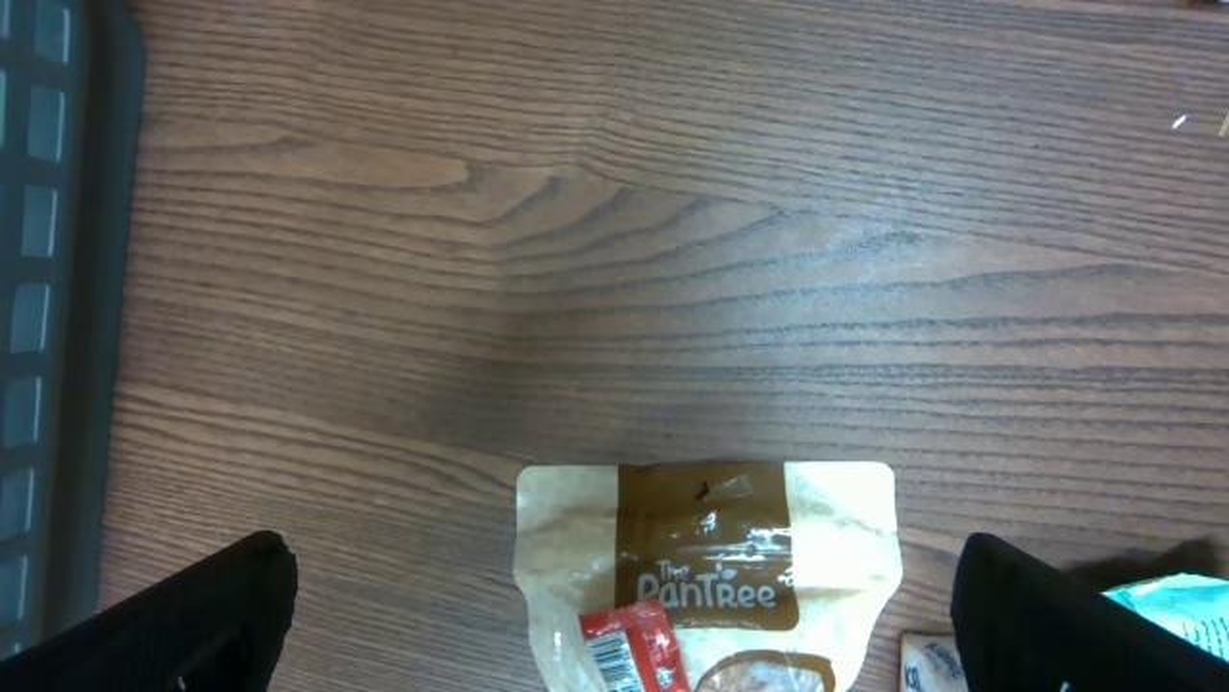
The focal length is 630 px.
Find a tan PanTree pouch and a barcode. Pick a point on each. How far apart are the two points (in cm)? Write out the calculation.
Tan PanTree pouch: at (753, 541), depth ≈ 24.8 cm
Barcode: at (607, 646), depth ≈ 23.9 cm
Gap in the image plane ≈ 6.9 cm
Depth gap = 24.8 - 23.9 = 0.9 cm
Total distance = sqrt(gap in the image plane^2 + depth gap^2) = sqrt(6.9^2 + 0.9^2) = 7.0 cm
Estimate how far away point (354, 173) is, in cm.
27.2
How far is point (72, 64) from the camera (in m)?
0.24
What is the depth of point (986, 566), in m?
0.09
